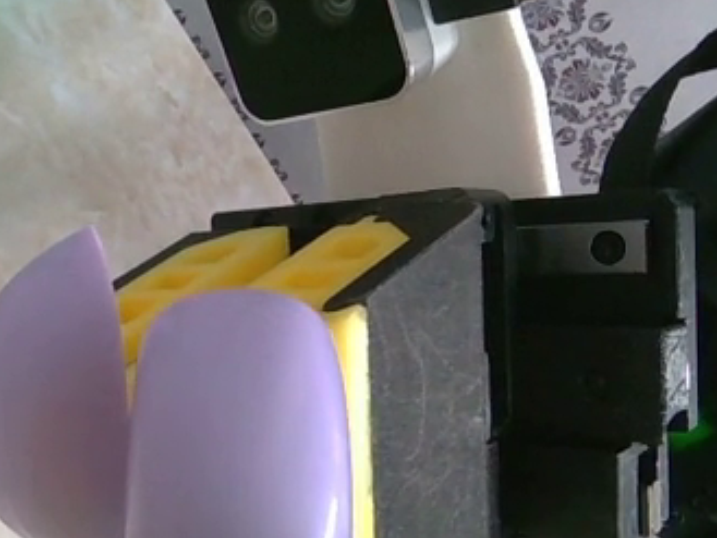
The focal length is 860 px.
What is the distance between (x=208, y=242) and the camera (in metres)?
0.161

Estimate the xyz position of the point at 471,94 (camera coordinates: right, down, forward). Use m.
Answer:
(0.022, -0.034, 0.176)

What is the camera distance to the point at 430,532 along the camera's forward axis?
0.418ft

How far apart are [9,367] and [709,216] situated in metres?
0.166

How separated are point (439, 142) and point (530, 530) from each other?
7.8 cm

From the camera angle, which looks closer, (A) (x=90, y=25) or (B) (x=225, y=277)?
(B) (x=225, y=277)

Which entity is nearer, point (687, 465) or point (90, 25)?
point (687, 465)

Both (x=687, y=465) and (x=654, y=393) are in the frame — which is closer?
(x=654, y=393)

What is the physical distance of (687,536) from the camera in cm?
24.6

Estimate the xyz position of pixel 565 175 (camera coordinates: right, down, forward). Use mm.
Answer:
(152, -69, 672)

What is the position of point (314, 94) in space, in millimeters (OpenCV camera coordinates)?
(-9, -35, 173)

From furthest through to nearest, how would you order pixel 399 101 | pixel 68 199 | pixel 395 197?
pixel 68 199, pixel 399 101, pixel 395 197

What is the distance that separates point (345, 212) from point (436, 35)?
0.037 metres

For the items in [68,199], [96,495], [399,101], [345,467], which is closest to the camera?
[345,467]

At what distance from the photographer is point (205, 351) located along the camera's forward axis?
2.93 inches

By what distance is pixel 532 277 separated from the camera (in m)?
0.164

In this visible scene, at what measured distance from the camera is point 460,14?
0.539 feet

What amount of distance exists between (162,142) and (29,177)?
5.14 inches

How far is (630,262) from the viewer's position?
155 millimetres

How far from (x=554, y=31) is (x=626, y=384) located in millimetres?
533

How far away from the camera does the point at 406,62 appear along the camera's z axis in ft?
0.531

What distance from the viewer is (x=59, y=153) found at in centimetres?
41.6
